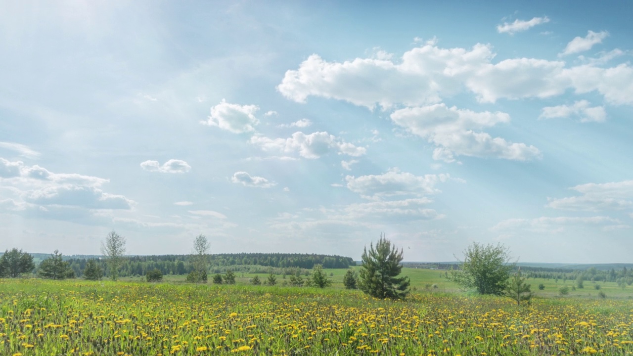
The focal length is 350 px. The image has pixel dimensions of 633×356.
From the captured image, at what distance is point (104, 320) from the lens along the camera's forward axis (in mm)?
8406

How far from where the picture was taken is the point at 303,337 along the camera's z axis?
6992 mm

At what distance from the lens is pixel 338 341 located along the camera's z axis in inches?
267

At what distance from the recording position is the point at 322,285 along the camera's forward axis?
4350cm

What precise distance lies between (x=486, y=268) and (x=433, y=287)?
92.6 feet

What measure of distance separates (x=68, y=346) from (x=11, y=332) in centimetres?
165

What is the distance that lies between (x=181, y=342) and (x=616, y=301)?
29006 mm

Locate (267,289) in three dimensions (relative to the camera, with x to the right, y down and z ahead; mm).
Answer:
(-3501, 7970, 25188)

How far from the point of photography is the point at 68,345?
20.3ft

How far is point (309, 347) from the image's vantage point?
21.4 ft

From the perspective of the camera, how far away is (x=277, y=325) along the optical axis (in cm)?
799

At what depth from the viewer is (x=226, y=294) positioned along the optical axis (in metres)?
19.1

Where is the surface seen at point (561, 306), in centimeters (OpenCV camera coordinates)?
(1349, 706, 1948)

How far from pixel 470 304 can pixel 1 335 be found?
55.9ft

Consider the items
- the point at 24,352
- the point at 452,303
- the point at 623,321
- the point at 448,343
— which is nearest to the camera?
the point at 24,352

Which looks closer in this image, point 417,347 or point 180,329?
point 417,347

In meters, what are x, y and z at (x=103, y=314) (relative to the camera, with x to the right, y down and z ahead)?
(-5.67, 3.64, 9.41)

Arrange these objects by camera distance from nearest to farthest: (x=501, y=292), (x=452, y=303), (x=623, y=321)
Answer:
(x=623, y=321) < (x=452, y=303) < (x=501, y=292)

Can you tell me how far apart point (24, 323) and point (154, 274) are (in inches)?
2136

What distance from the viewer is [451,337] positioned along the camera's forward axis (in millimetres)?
7199

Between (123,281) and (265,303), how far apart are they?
81.5 feet

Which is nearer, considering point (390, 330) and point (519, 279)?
point (390, 330)
